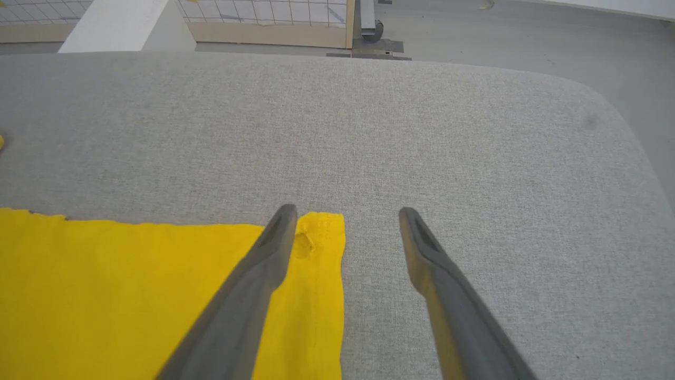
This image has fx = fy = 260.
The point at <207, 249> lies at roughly 180 mm from the camera.
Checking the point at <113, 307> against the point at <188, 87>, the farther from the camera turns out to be the point at <188, 87>.
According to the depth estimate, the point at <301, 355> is 157 mm from the camera.
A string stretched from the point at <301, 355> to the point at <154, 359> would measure 91 mm.
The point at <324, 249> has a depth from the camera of 180 mm.
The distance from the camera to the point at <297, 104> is 247 mm.
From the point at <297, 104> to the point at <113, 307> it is 208 mm.
